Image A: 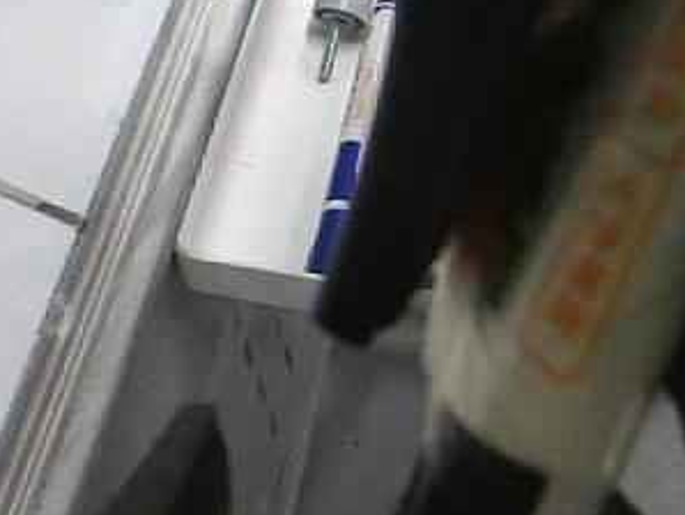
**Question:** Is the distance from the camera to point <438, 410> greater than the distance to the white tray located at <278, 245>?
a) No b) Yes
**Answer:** a

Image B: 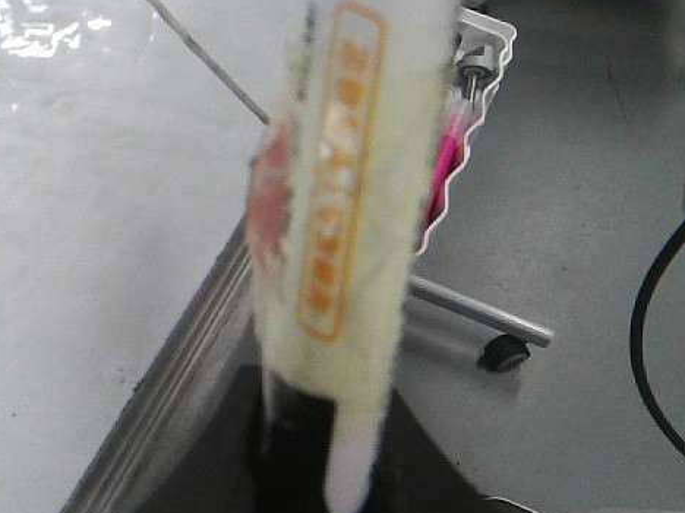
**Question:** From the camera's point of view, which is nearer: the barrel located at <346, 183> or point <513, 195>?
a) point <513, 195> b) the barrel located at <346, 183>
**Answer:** b

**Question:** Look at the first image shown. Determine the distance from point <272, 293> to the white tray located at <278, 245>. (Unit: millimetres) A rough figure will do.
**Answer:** 18 millimeters

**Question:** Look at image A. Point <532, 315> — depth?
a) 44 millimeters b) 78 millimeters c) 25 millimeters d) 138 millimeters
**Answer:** b

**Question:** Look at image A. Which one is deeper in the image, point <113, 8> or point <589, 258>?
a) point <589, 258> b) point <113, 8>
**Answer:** b

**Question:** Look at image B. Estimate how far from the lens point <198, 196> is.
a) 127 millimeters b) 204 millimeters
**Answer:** b

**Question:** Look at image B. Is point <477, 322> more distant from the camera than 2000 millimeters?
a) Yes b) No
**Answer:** b

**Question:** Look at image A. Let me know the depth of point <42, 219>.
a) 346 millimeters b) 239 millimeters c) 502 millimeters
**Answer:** b

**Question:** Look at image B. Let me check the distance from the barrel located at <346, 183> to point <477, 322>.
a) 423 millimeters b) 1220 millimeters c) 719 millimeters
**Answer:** b

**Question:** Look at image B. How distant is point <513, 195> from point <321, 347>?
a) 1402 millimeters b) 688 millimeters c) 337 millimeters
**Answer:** a

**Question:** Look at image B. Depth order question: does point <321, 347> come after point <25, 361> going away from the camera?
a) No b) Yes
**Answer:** a

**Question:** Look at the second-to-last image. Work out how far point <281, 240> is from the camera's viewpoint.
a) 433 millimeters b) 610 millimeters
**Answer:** a

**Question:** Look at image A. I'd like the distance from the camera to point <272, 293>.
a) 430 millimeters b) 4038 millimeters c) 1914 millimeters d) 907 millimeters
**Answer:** a

